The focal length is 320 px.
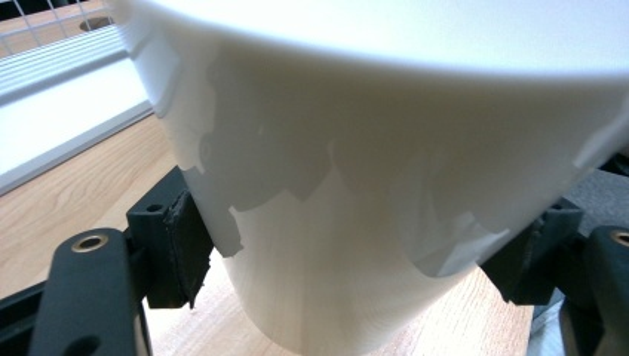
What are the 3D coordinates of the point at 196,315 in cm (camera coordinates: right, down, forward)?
(-6.2, 7.2, 16.7)

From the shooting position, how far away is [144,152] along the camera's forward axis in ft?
0.808

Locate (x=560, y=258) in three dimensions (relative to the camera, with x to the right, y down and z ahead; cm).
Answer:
(5.9, 1.9, 7.6)

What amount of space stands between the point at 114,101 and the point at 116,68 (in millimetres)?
54

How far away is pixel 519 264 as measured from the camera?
0.079m

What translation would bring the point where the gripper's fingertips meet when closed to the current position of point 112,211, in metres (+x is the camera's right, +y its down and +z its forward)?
(-0.141, 0.019, 0.096)

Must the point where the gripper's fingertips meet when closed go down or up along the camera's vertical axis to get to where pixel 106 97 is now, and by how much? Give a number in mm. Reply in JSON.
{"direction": "up", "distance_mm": 69}

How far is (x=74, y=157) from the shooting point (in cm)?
23.6

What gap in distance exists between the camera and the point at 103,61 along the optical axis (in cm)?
30.2

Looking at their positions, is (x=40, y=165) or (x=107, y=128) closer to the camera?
(x=40, y=165)

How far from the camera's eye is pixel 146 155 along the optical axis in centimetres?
24.4

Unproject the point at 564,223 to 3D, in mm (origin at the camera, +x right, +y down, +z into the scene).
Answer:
(58, 10, 74)

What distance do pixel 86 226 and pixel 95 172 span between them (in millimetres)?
47

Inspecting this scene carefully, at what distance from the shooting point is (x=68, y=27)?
1.256ft

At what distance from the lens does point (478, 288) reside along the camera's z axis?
0.188 meters

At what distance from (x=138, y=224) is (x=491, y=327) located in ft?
0.602

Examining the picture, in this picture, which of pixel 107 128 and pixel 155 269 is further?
pixel 107 128

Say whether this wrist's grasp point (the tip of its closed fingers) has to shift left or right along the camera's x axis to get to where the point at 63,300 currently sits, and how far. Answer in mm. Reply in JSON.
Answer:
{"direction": "left", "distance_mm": 53}

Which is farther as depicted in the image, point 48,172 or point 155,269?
point 48,172

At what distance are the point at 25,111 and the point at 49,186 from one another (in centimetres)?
7.4

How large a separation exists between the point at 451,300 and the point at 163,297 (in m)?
0.159

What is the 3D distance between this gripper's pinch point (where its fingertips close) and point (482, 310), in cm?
13.0

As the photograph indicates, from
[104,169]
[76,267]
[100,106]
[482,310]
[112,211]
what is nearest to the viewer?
[76,267]

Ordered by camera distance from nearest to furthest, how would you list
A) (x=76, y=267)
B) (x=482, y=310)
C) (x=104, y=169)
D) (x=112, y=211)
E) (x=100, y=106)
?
1. (x=76, y=267)
2. (x=482, y=310)
3. (x=112, y=211)
4. (x=104, y=169)
5. (x=100, y=106)

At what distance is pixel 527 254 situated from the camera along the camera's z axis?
0.077m

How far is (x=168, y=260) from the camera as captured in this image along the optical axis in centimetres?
7.5

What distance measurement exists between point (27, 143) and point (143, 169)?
0.255 feet
